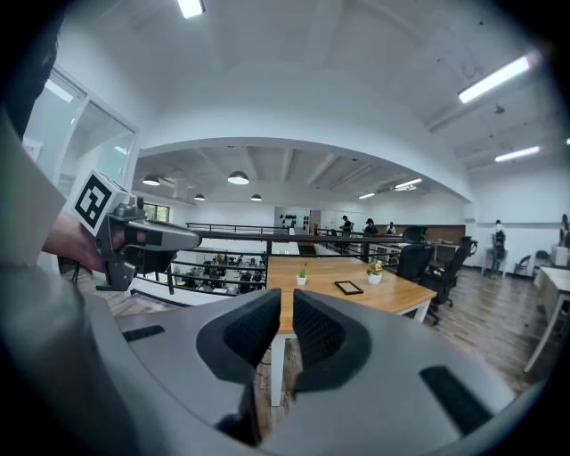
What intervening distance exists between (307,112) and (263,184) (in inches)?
191.25

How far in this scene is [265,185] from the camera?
20.102 feet

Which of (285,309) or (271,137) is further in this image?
(271,137)

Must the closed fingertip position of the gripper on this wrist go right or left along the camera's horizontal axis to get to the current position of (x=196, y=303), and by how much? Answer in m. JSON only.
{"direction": "left", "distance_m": 1.101}

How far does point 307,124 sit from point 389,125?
1.542 meters

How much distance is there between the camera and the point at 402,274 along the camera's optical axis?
3.002 feet

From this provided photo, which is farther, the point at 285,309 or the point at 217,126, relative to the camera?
the point at 217,126

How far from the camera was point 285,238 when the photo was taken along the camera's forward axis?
4.898ft

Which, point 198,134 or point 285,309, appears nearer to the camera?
point 285,309

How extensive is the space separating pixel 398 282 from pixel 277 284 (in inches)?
32.27

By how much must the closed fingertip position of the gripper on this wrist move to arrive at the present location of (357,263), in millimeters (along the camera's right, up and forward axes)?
(707, -335, 1126)

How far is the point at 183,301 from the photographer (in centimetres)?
128.0

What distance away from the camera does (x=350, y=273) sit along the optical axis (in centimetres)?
94.2

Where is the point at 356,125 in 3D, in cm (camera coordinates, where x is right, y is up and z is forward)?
(100.1, 144.0, 156.4)

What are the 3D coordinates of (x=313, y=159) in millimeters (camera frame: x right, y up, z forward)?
(868, 2205, 4299)

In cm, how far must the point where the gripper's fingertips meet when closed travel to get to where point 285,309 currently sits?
49.2

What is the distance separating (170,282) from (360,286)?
2111 millimetres

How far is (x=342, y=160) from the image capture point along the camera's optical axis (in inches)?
158.83

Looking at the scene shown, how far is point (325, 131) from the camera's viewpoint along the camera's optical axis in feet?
4.930

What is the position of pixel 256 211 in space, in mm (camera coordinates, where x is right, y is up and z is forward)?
(-1496, 613, 6272)

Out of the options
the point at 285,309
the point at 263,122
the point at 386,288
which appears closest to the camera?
the point at 285,309

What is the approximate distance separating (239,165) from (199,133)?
3449 millimetres

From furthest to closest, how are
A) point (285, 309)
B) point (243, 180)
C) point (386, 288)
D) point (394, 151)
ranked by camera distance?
point (243, 180) → point (394, 151) → point (386, 288) → point (285, 309)

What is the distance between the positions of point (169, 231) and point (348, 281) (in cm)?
91.7

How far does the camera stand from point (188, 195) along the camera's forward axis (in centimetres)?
508.1

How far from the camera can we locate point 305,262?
124.2cm

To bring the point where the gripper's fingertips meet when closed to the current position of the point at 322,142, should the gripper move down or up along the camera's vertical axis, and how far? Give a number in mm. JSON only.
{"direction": "up", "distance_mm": 1078}
